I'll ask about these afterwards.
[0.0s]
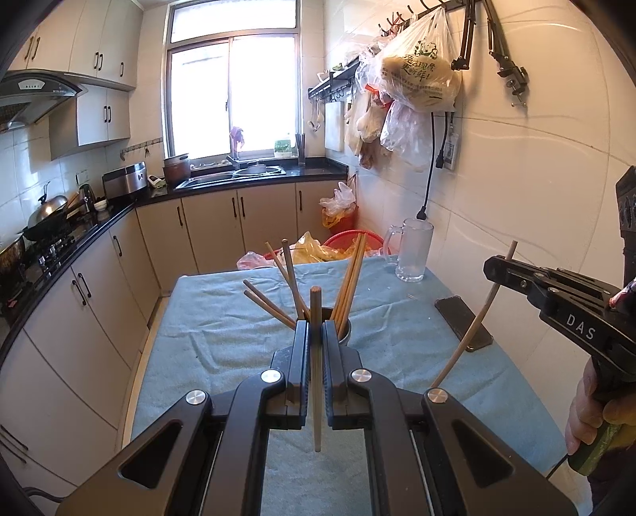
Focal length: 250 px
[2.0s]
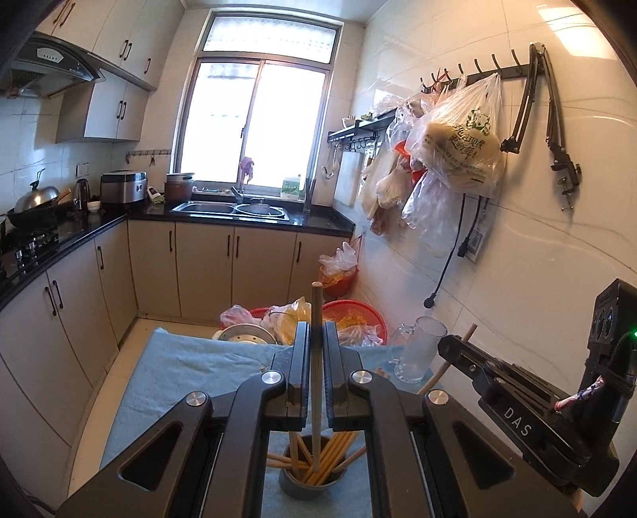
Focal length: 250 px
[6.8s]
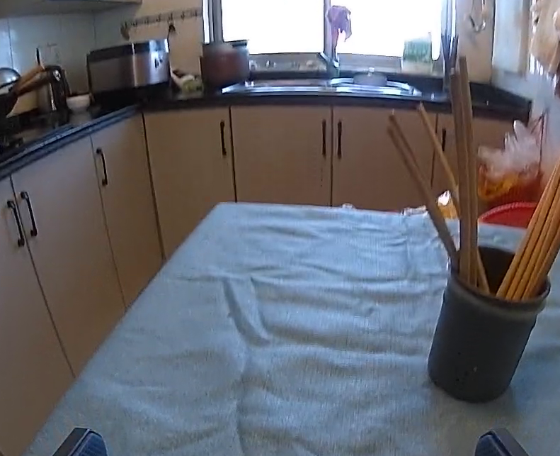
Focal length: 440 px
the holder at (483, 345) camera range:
10.9 inches
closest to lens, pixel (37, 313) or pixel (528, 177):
pixel (37, 313)
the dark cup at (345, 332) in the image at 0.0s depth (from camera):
13.6 inches
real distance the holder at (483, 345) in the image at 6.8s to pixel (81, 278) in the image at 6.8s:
49.5 inches
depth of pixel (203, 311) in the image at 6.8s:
16.4 inches
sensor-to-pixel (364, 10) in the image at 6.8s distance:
74.0 inches
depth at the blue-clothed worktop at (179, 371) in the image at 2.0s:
16.2 inches
